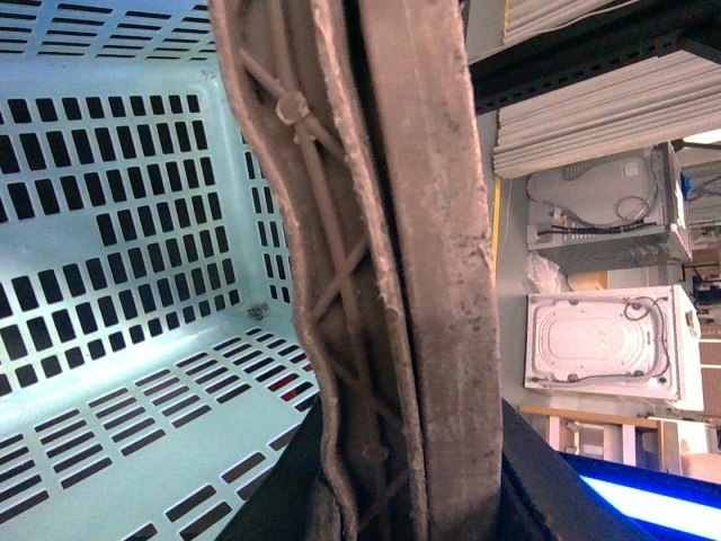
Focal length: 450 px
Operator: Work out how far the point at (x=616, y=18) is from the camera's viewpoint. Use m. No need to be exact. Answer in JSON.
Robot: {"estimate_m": 0.63}
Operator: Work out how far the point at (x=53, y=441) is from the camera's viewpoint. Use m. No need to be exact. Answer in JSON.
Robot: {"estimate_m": 0.26}
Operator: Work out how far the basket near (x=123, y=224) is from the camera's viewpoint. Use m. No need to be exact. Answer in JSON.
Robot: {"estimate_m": 0.30}
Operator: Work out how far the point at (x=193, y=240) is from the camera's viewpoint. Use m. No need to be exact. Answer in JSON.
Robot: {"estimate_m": 0.35}
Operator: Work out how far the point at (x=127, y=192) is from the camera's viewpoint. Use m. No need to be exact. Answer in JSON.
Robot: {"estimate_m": 0.30}
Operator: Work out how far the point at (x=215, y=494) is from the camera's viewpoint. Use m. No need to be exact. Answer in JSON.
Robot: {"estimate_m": 0.22}
